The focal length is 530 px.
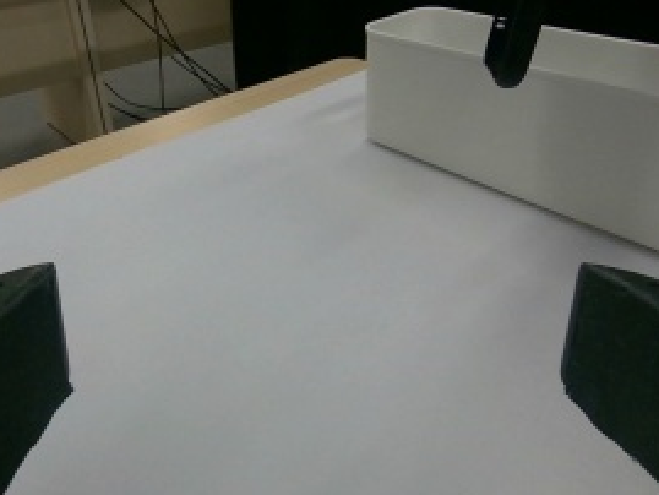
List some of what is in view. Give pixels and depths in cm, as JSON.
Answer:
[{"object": "white bin", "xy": [586, 148], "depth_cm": 34.6}]

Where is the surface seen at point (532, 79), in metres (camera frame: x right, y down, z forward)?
(0.126, -0.105, 0.346)

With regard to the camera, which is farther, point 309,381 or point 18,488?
point 309,381

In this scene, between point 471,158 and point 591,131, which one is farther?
point 471,158

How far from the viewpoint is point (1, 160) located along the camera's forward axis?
180.0 cm

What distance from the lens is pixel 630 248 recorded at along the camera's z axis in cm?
35.9

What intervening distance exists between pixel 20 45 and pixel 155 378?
1.554 meters

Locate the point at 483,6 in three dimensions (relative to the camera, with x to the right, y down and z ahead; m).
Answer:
(0.300, -0.475, 1.078)

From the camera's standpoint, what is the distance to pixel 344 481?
0.709 ft

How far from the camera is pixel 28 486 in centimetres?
20.1

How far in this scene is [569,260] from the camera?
13.59 inches

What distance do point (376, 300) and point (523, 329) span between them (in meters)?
0.078

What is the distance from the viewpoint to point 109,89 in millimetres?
2000

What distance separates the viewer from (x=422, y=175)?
0.428 metres

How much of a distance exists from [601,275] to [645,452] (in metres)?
0.027

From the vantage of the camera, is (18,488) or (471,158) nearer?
(18,488)

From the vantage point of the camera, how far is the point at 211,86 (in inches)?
70.74

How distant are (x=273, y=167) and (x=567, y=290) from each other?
229 millimetres
